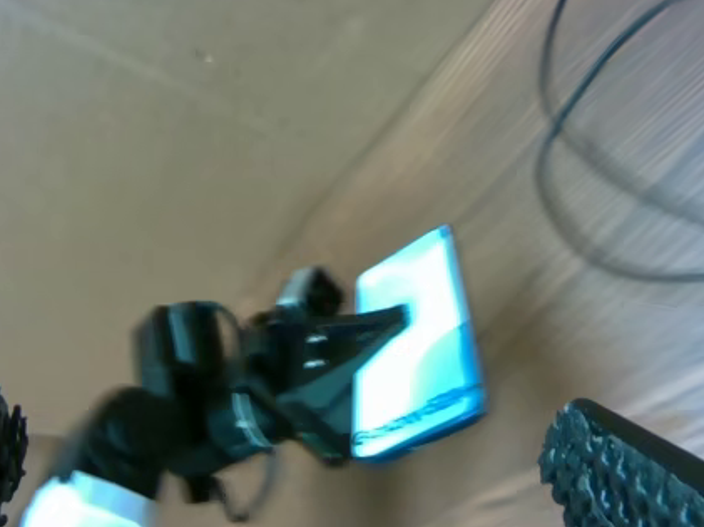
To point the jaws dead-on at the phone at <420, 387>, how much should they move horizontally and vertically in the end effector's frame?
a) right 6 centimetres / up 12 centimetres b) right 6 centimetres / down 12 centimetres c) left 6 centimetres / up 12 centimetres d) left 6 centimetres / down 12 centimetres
b) right 6 centimetres / down 12 centimetres
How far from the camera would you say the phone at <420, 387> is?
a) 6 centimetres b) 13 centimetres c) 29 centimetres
c) 29 centimetres
